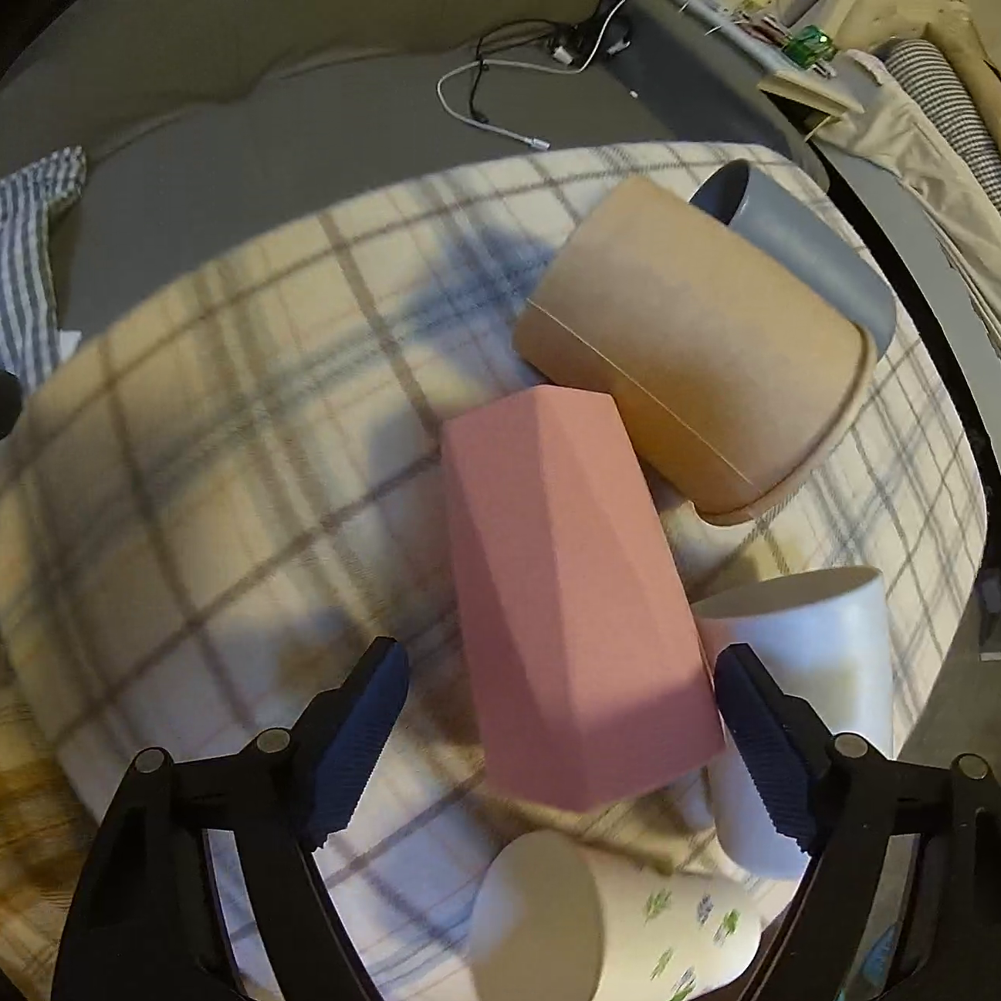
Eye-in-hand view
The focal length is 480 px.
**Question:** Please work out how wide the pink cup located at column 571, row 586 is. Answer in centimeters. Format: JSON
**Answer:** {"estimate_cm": 5.4}

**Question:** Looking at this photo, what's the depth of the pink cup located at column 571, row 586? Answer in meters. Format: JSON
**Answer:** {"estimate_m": 0.099}

